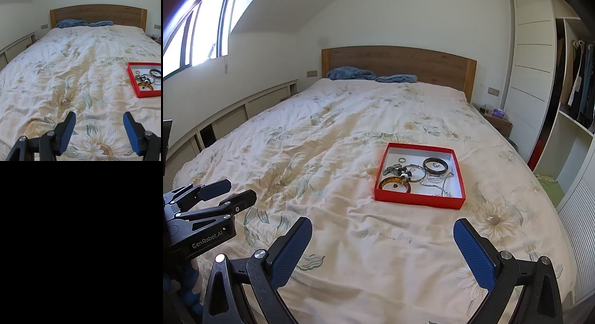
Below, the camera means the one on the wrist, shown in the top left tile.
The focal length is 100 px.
Query: Report the depth value at the bed at pixel (67,74). (Unit: centimeters)
Result: I'd estimate 46cm.
Query: So how far away from us is the red tray at pixel (141,94) in this picture, in centimeters?
Result: 31cm from the camera.
Query: What's the depth of the wooden headboard at pixel (98,14) in this frame, in centimeters?
Result: 156cm, roughly.
Query: I'm wondering how far the spot at (111,145) is from the wooden headboard at pixel (98,14). (Unit: centimeters)
Result: Roughly 194cm.
